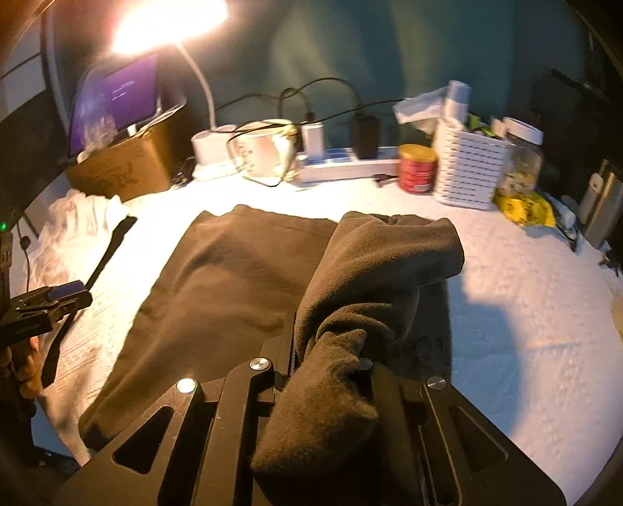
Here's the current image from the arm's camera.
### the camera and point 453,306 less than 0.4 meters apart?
yes

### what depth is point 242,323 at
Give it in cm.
19.5 centimeters

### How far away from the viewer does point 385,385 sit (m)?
0.068 meters

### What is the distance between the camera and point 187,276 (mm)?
234 millimeters

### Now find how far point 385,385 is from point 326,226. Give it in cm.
20.3 centimeters

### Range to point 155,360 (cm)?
16.3 centimeters

